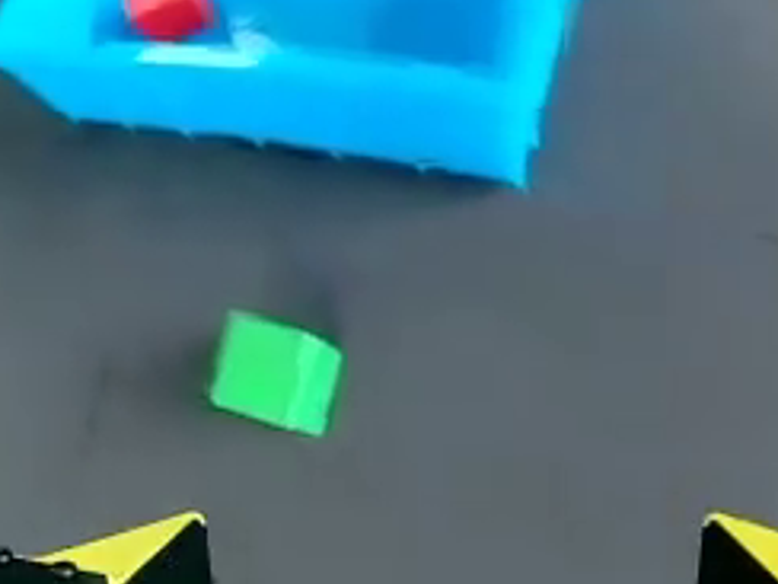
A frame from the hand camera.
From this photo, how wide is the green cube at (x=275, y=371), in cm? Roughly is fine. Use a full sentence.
The physical width of the green cube at (x=275, y=371) comes out to 4 cm.
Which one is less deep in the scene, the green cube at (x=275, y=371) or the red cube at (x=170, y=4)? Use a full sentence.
For the green cube at (x=275, y=371) versus the red cube at (x=170, y=4), closer to the camera is the green cube.
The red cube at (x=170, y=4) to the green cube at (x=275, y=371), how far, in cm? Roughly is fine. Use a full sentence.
The distance of the red cube at (x=170, y=4) from the green cube at (x=275, y=371) is about 17 cm.
